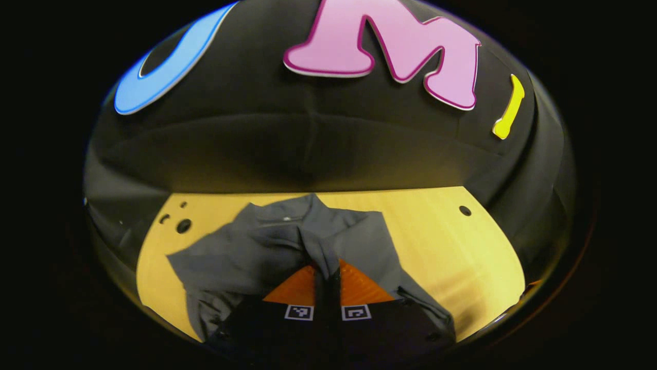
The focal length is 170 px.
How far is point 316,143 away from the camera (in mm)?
279

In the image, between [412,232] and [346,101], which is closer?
[346,101]

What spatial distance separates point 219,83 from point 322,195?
36.9 centimetres

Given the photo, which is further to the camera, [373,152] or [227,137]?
[373,152]

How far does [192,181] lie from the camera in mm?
325

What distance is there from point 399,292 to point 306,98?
1.244ft

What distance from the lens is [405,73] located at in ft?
0.541

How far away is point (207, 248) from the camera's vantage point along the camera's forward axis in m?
0.235

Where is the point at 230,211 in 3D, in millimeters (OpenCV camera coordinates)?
(-251, 74, 363)

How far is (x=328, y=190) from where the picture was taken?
16.66 inches

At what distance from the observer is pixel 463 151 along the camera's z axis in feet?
1.084

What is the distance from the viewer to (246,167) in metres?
0.308

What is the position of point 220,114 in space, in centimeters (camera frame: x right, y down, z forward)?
(-16.7, -12.6, 19.3)

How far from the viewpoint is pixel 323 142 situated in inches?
10.99

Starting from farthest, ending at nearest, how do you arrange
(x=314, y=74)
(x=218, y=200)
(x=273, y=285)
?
(x=218, y=200) → (x=273, y=285) → (x=314, y=74)

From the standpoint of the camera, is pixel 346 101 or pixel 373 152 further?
pixel 373 152

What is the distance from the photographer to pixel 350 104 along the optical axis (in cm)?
21.8

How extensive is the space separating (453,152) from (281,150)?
413 millimetres

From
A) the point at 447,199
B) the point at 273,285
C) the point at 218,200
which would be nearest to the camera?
the point at 273,285

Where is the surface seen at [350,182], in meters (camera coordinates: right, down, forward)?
(0.055, -0.008, 0.398)

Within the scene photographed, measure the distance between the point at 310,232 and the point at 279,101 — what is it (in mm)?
260

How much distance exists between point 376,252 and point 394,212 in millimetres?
155

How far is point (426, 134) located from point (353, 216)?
0.260 m
